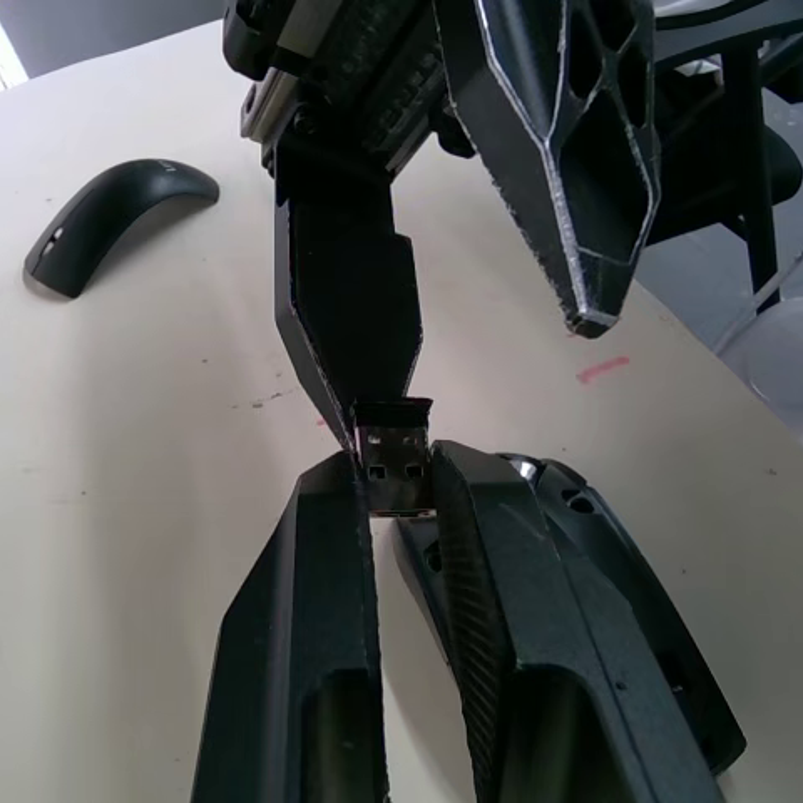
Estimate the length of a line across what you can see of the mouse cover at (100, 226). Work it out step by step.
Real size ≈ 10.6 cm
Opposite edges: (30, 275), (188, 166)
Size in pixels = √((188 − 30)² + (275 − 166)²) = 192 px
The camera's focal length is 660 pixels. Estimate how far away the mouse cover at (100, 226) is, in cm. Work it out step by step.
Distance from the camera = focal length × real size ÷ size in pixels = 660 × 10.6 ÷ 192 = 36.4 cm
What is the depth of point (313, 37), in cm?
11.1
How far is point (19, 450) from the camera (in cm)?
27.4
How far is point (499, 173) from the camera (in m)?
0.074
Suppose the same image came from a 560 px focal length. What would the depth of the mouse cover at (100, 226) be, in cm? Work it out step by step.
Distance from the camera = focal length × real size ÷ size in pixels = 560 × 10.6 ÷ 192 = 30.9 cm
